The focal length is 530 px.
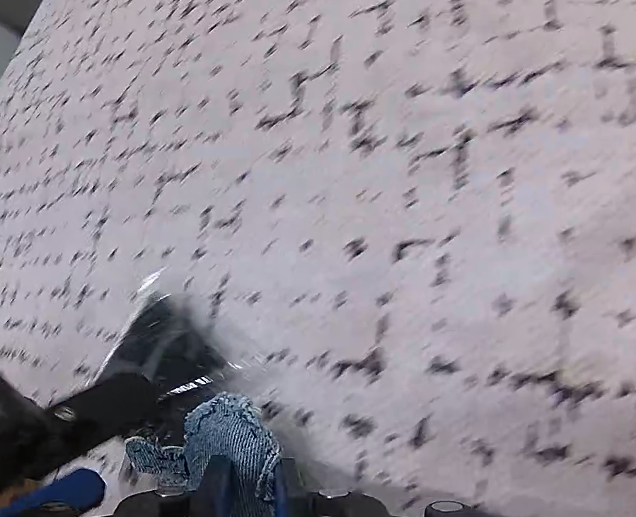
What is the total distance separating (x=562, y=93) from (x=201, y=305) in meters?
0.167

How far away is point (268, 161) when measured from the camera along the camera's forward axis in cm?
23.1

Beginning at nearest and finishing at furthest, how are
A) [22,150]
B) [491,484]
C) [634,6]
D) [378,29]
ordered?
1. [491,484]
2. [634,6]
3. [378,29]
4. [22,150]

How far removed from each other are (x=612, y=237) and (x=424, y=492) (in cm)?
9.7

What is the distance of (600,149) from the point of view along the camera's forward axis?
15.3cm

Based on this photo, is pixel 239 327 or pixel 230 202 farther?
pixel 230 202

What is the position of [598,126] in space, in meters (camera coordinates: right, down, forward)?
(0.093, -0.047, 0.155)

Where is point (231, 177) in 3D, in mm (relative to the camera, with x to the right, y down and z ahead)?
(-39, -38, 240)

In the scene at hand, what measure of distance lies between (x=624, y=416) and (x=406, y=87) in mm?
144

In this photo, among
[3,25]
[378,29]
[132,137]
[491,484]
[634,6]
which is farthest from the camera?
[3,25]

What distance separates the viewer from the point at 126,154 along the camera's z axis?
292mm

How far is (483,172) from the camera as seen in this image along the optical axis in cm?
17.3

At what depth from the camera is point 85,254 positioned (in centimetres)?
28.0

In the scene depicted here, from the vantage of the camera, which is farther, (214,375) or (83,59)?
(83,59)

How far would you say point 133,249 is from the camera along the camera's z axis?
0.259m

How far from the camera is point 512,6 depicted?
0.192 metres

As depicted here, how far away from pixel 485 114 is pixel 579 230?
2.19 inches

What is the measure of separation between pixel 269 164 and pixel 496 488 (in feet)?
0.521

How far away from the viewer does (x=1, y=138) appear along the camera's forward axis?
0.412m

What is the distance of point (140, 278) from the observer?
9.79 inches

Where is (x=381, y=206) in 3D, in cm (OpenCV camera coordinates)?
(2.3, -1.9, 19.2)

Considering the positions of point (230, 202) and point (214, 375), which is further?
point (230, 202)

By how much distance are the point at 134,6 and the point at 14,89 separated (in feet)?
0.533
